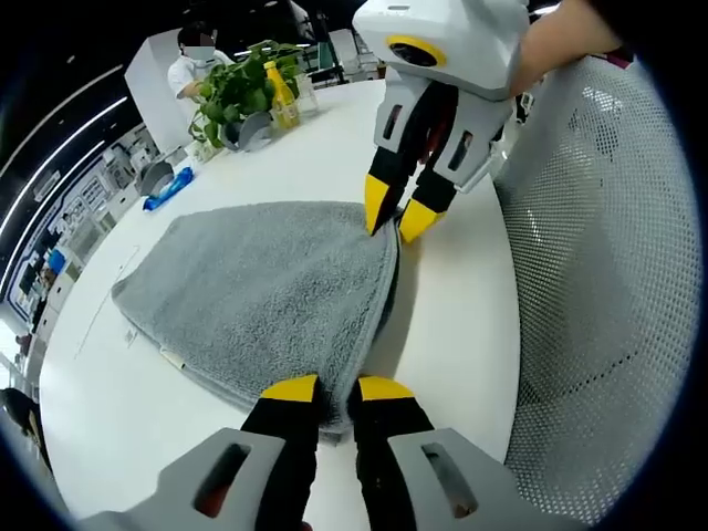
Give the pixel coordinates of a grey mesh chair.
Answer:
(596,277)

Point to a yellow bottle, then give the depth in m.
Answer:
(283, 94), 0.472 m

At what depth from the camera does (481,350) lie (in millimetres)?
117

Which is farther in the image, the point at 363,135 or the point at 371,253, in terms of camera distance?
the point at 363,135

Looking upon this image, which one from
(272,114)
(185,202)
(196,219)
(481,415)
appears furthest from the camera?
(272,114)

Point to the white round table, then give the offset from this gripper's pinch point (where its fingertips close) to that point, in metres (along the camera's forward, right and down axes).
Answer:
[466,322], offset (0.007, 0.078, -0.017)

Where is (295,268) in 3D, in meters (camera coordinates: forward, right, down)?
(0.172, -0.037, -0.001)

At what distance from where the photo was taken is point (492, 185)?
0.695 feet

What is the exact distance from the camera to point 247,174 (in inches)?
15.01

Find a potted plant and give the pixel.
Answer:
(232, 94)

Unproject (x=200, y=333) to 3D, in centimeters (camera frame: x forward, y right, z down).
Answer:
(14.9, -11.0, 4.9)

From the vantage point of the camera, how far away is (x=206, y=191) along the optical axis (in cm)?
39.0

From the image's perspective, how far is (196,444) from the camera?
0.105m

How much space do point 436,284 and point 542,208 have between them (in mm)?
113

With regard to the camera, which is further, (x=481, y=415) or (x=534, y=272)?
(x=534, y=272)

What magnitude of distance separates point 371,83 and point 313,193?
124.2cm

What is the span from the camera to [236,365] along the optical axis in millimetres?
128

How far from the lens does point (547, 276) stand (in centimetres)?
11.4

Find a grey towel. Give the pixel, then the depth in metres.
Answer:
(266, 289), 0.164 metres

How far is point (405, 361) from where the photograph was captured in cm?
12.6

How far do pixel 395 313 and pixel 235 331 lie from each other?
10.9 cm

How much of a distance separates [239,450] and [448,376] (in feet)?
0.363
